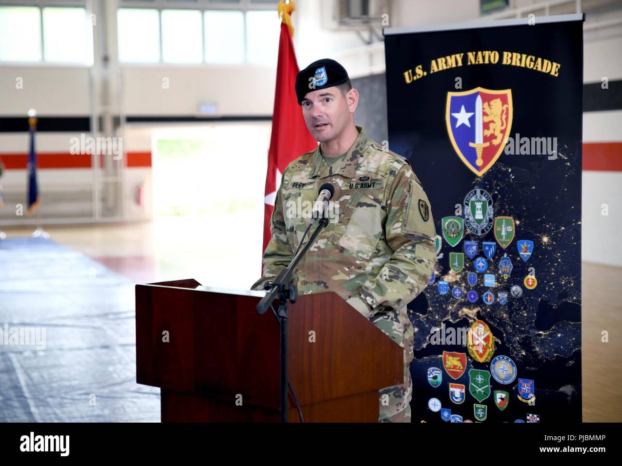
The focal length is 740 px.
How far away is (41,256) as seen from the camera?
1129 cm

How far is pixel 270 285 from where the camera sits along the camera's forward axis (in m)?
1.74

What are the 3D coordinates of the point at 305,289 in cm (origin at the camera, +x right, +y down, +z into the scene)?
(-2, 18, 230)

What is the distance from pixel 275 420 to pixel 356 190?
0.90 meters

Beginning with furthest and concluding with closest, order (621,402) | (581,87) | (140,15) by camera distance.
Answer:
(140,15), (621,402), (581,87)

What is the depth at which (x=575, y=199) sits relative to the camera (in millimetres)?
3208

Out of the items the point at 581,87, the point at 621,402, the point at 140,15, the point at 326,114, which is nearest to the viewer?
the point at 326,114

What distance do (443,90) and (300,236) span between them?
1.41m

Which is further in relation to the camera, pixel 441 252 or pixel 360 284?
pixel 441 252

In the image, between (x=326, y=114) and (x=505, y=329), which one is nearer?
(x=326, y=114)

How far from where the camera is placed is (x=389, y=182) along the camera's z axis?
7.44 feet

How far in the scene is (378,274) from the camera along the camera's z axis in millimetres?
2191

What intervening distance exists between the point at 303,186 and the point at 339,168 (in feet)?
0.45

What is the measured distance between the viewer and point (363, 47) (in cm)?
1394

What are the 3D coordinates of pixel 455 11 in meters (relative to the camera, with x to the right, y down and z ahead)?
(2.25, -3.46, 11.46)

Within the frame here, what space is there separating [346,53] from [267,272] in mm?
12955

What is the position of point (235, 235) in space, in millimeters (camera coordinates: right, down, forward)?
(-1389, 50, 13605)

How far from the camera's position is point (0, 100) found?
15.5 meters

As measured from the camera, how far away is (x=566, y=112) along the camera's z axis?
320cm

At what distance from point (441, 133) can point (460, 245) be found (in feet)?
1.72

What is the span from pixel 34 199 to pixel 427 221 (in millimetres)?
13700

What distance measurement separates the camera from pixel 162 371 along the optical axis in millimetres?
1799

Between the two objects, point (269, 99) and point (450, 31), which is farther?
point (269, 99)
